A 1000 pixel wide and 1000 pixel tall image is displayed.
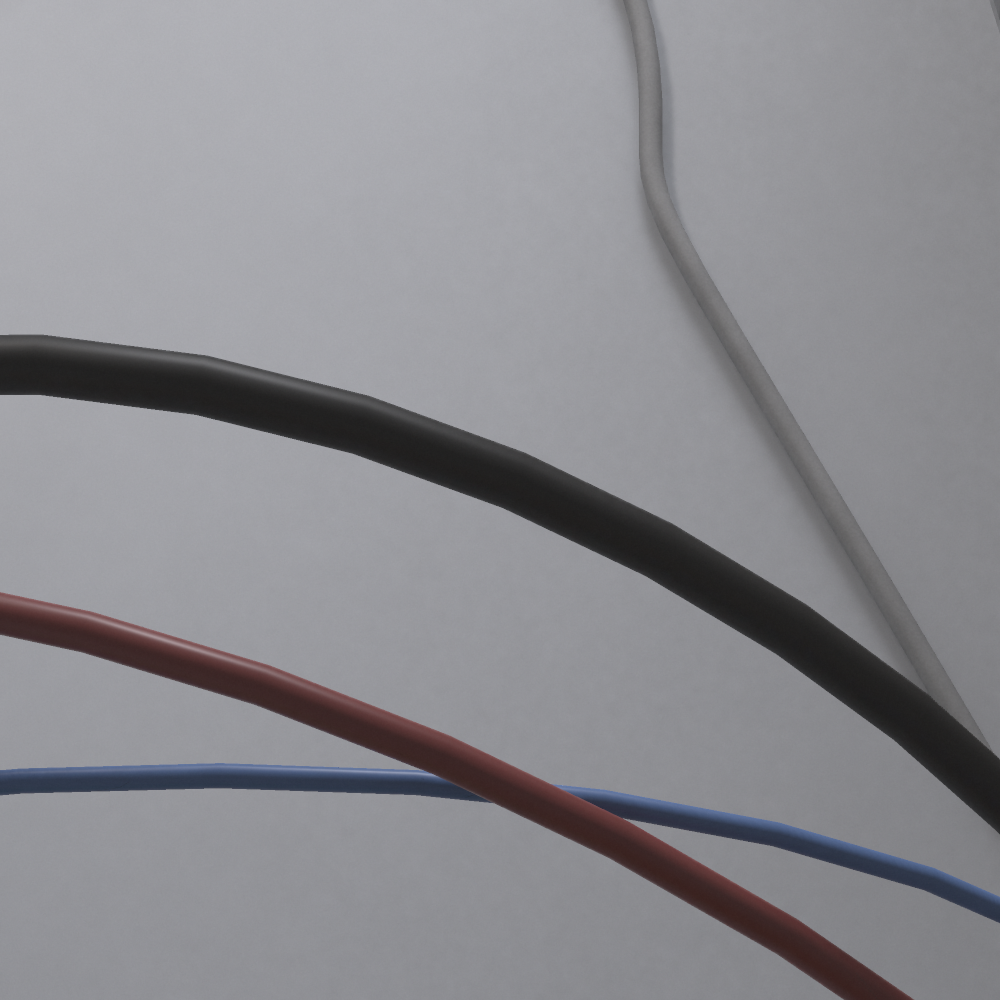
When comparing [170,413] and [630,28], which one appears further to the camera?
[630,28]

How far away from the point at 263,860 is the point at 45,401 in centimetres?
14.2

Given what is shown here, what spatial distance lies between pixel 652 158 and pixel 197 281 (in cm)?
13.1

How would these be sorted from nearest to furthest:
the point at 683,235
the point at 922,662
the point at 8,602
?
the point at 8,602 → the point at 922,662 → the point at 683,235

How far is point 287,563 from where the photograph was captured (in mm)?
656

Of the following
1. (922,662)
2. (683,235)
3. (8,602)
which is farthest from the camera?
(683,235)

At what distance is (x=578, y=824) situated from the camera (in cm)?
36.0

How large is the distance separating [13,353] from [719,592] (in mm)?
114

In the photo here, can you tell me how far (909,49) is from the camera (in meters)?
0.730

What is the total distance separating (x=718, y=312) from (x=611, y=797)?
0.331m

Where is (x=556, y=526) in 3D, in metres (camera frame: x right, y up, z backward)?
(0.009, -0.004, -0.385)

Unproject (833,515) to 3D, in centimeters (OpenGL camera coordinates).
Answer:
(8.7, -0.4, -65.9)

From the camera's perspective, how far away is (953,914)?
2.037 ft

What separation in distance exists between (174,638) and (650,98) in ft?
1.275

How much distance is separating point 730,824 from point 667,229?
346 mm

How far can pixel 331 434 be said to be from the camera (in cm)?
38.0

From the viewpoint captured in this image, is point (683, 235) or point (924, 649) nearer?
point (924, 649)

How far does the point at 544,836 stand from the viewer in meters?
0.627

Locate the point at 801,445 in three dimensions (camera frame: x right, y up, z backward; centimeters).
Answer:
(8.0, 1.4, -66.7)

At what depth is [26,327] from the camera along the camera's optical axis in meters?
0.684

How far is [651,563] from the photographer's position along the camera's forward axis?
0.387 m

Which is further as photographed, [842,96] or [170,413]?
[842,96]

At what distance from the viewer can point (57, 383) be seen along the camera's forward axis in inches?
14.91
